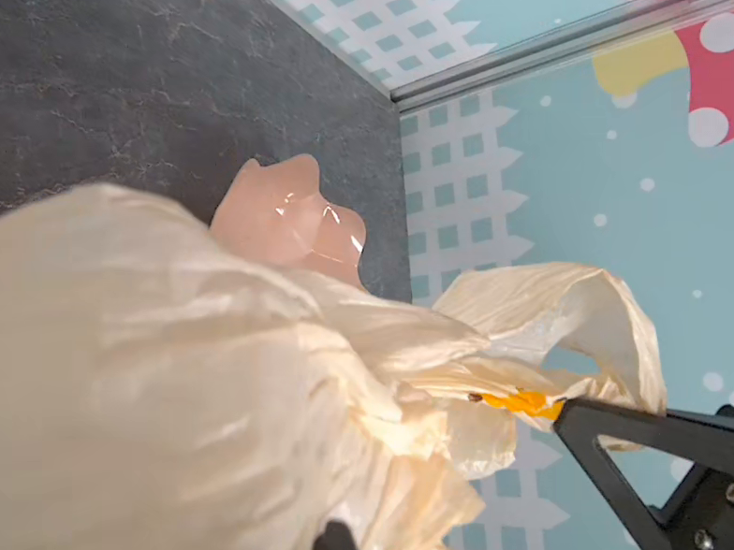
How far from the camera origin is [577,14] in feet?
2.74

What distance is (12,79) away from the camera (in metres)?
0.39

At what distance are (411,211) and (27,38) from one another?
639 mm

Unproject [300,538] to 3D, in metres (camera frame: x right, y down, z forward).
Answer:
(-0.011, 0.035, 0.095)

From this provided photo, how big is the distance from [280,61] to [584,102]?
412 mm

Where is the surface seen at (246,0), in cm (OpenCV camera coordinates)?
(-13.2, -27.8, 64.1)

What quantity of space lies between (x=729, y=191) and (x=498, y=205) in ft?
0.86

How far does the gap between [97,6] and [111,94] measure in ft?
0.23

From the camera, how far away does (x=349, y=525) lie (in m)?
0.10

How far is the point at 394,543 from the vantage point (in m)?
0.12

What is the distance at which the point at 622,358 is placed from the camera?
10.79 inches

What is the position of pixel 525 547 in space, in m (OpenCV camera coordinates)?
(0.175, 0.291, 0.792)

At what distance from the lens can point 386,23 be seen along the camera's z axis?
80.6 cm

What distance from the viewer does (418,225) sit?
0.95 metres

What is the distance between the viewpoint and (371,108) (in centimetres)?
85.6

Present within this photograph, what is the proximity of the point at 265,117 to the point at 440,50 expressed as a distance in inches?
13.68

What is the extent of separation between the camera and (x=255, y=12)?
2.139ft
